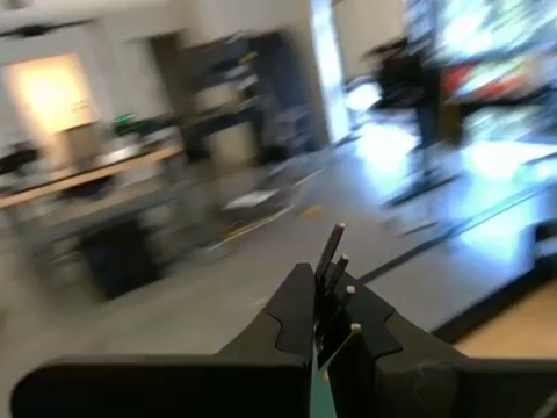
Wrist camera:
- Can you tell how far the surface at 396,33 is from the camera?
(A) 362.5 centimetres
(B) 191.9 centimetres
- A
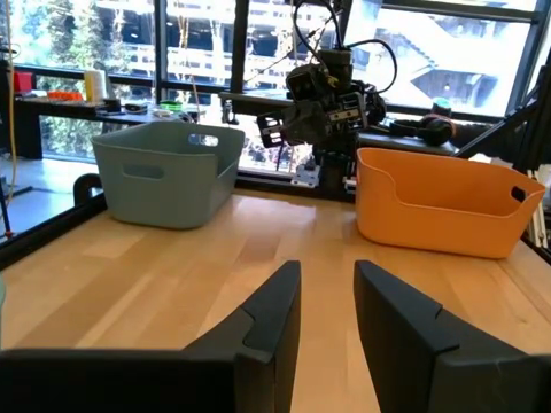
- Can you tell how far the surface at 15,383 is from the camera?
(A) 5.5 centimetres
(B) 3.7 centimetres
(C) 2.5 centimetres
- B
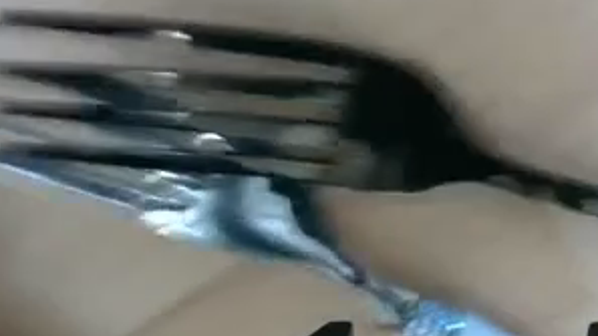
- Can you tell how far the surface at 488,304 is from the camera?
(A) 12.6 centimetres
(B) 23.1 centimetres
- A
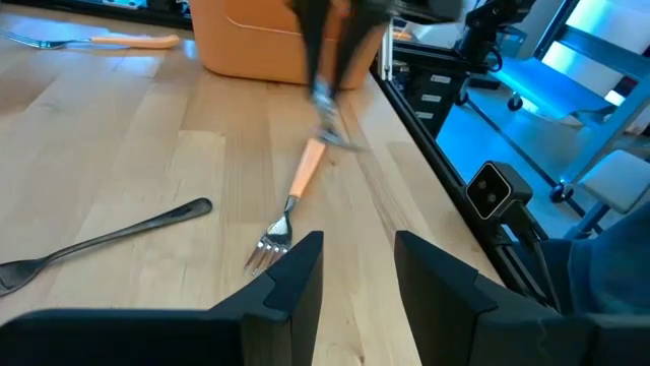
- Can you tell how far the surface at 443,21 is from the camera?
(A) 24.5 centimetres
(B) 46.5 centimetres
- A
